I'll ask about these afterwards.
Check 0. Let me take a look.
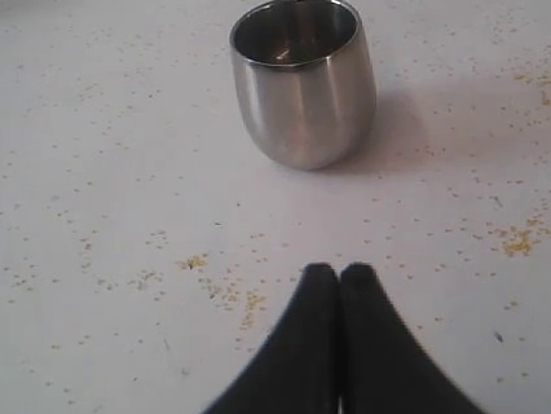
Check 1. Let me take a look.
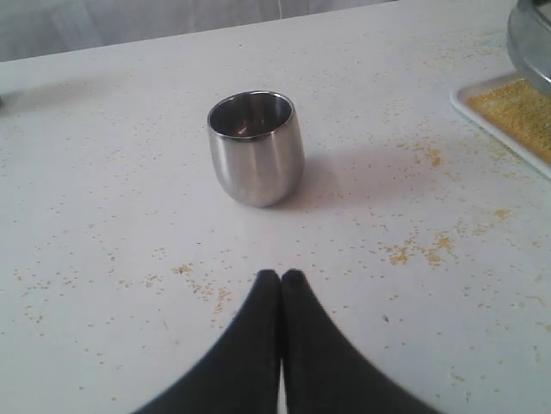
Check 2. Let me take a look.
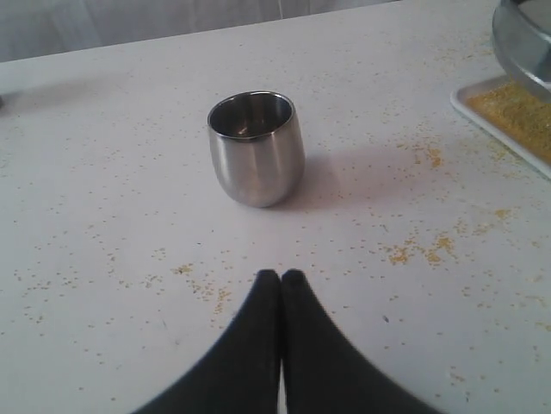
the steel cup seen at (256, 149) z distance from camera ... 30.5 cm
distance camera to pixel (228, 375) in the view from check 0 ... 27.9 cm
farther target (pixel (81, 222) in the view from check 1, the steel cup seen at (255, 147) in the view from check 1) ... Pixel (81, 222) in the view from check 1
